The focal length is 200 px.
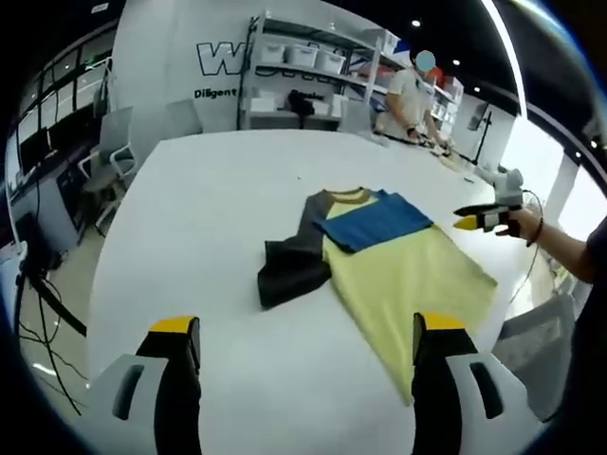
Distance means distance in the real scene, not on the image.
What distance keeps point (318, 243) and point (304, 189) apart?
0.657 feet

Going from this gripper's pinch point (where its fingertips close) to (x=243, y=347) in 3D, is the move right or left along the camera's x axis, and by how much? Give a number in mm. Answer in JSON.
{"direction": "left", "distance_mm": 70}

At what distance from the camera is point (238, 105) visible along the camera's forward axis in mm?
2088

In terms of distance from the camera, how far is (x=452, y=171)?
1107 mm

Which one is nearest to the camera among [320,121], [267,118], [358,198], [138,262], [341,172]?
[138,262]

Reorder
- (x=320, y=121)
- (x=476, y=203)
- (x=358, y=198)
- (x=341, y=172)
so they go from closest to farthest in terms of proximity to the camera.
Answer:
(x=358, y=198) < (x=341, y=172) < (x=476, y=203) < (x=320, y=121)

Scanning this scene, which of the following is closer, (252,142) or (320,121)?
(252,142)

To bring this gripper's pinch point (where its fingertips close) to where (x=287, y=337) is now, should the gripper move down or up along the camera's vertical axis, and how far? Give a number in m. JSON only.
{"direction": "down", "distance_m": 0.077}

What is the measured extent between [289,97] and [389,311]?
8.161 feet

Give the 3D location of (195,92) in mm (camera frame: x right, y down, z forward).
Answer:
(-1327, -1593, 1704)

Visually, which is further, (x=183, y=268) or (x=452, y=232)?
(x=452, y=232)

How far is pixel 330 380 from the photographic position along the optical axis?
0.171 m

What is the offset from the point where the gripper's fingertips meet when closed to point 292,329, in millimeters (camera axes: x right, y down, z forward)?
(-16, 70, 92)

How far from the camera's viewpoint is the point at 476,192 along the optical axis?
0.868m

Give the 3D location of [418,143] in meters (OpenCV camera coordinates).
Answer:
(0.996, -0.755, 1.507)

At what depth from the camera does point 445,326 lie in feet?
0.263

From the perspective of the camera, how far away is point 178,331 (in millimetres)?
72

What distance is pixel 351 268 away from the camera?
0.998 ft

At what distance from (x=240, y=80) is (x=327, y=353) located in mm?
2721

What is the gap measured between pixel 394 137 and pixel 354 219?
143.2 centimetres

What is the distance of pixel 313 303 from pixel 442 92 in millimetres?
4476

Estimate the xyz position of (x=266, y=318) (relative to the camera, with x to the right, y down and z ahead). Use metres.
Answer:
(-0.050, 0.110, 0.222)

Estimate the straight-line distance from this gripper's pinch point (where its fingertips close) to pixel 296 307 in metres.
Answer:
0.128

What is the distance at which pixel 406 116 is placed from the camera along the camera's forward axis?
1.295m

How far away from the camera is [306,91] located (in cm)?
238.5

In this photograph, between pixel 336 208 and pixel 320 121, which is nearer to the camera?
pixel 336 208

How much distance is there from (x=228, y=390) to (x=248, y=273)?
16.3cm
